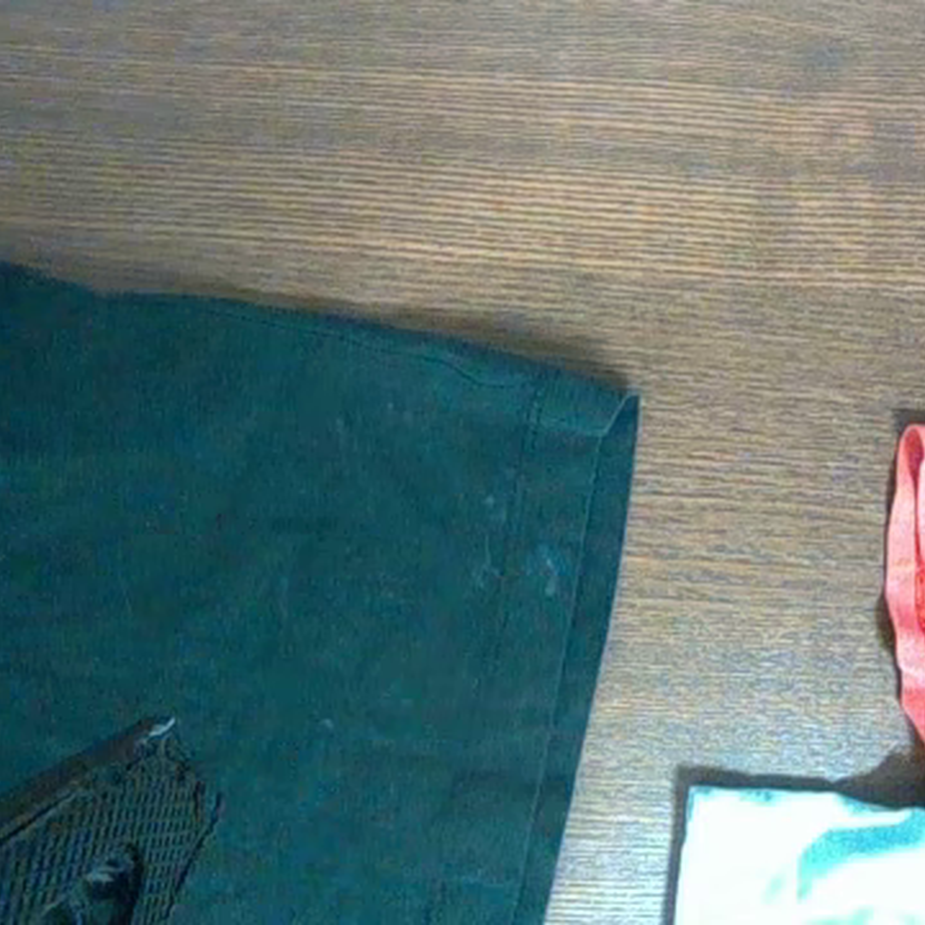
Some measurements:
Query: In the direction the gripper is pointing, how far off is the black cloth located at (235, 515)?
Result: I'd say 14.6 cm.
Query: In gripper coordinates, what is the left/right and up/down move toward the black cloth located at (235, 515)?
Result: You'd move 10.3 cm left and 4.7 cm down.
